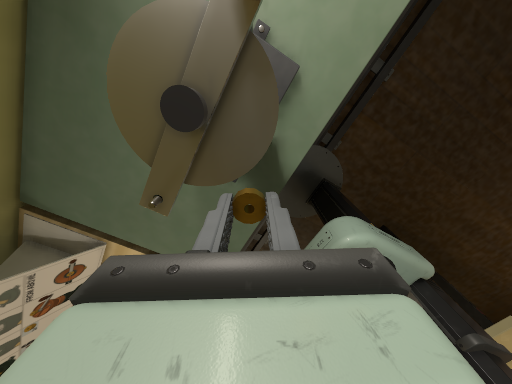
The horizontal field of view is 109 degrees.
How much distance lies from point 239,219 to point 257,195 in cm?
2.7

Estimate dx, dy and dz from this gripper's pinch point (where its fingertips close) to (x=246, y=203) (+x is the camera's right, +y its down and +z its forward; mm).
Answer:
(-2, 0, -14)

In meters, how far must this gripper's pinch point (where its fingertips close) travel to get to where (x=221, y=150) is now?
0.06

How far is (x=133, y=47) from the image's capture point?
14.8 centimetres

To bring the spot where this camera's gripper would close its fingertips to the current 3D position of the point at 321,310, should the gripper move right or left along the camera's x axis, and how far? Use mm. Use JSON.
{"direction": "right", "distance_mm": 24}

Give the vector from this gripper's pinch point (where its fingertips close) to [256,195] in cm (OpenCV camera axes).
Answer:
(0.6, -0.7, -1.7)

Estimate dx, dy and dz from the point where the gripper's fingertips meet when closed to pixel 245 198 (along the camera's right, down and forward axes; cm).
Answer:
(-0.3, -0.4, -1.6)

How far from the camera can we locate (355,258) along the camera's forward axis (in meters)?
0.07

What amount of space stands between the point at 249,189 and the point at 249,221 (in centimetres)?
2.8

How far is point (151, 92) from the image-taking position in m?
0.16

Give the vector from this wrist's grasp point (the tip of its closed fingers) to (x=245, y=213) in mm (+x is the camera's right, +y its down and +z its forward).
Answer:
(-3, 9, -10)

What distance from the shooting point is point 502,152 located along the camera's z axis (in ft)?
3.79

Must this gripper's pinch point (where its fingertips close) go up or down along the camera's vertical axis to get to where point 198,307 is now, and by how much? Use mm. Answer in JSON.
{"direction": "down", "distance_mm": 25}

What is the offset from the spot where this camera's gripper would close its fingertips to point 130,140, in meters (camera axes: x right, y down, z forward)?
(-0.116, -0.059, 0.014)

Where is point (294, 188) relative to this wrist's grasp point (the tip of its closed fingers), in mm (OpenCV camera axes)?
(211, -28, 813)

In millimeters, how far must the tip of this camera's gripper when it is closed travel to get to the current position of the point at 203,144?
74

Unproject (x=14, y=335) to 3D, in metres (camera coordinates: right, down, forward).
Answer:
(-0.567, 0.337, 0.431)

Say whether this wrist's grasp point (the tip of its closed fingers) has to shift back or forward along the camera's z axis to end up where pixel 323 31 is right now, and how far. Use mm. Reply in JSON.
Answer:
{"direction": "forward", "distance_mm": 146}

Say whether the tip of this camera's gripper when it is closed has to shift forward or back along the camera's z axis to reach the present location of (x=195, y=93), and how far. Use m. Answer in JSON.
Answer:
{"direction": "back", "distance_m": 0.032}

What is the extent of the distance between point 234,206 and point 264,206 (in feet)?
0.08
